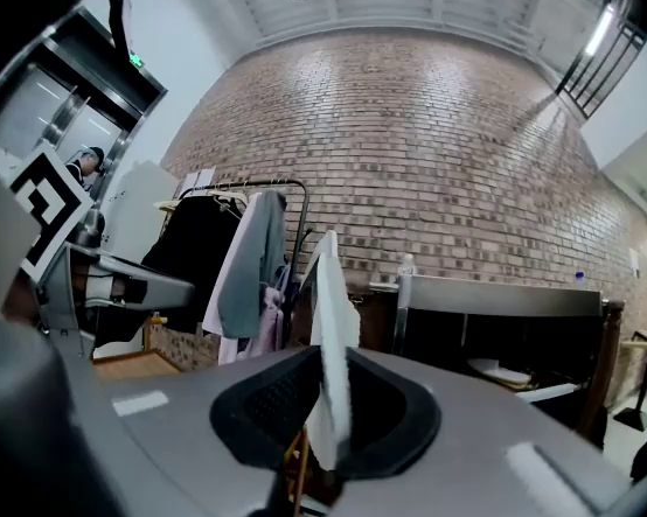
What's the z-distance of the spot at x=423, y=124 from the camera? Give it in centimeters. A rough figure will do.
The depth is 97 centimeters.
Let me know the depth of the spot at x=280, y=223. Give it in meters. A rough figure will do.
Close to 0.85 meters.
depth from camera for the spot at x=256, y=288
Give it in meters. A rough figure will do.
The spot at x=256, y=288 sits about 0.51 meters away.
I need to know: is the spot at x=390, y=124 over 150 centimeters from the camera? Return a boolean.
False
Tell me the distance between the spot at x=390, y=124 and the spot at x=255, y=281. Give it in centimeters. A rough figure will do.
It's about 133 centimeters.
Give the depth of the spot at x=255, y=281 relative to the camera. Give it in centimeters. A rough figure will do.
I'd say 51 centimeters.
